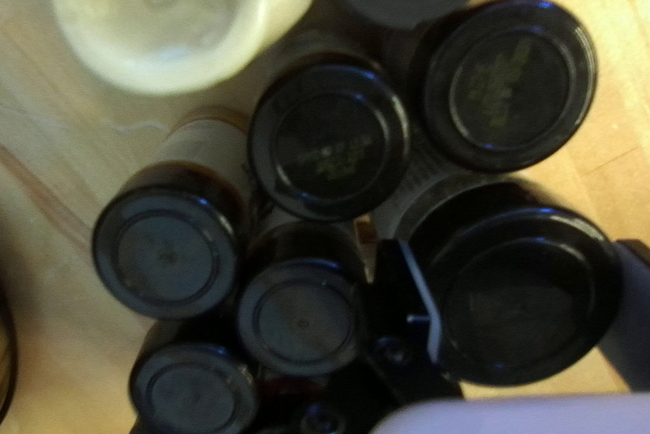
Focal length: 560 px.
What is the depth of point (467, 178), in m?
0.166
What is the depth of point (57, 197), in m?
0.273
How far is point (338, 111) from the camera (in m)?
0.145
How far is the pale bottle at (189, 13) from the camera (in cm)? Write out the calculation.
Real span ≈ 5.0 cm
Edge pixels: (55, 13), (303, 13)
Span in the image = 303 − 55 = 248 px
Distance from the camera = focal length × real span ÷ span in the image = 560 × 5.0 ÷ 248 = 11.3 cm
